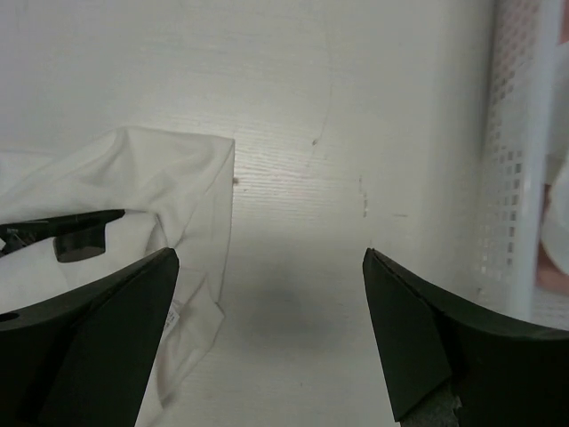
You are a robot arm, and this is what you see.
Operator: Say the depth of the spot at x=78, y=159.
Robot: The distance between the camera and the spot at x=78, y=159 comes out to 28.1cm.
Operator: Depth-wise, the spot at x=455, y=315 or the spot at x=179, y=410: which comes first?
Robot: Of the spot at x=455, y=315 and the spot at x=179, y=410, the lower depth value goes to the spot at x=455, y=315.
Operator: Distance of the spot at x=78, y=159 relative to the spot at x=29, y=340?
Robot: distance from the spot at x=29, y=340 to the spot at x=78, y=159 is roughly 25.9cm
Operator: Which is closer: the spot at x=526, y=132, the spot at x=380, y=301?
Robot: In the comparison between the spot at x=526, y=132 and the spot at x=380, y=301, the closer to the camera is the spot at x=380, y=301.
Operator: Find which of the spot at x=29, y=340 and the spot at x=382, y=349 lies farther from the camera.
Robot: Depth comparison of the spot at x=29, y=340 and the spot at x=382, y=349: the farther is the spot at x=382, y=349.
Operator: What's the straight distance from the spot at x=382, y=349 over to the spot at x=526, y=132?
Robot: The Euclidean distance from the spot at x=382, y=349 to the spot at x=526, y=132 measures 17.3cm.
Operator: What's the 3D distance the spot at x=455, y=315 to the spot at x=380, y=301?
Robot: The straight-line distance between the spot at x=455, y=315 and the spot at x=380, y=301 is 4.8cm.
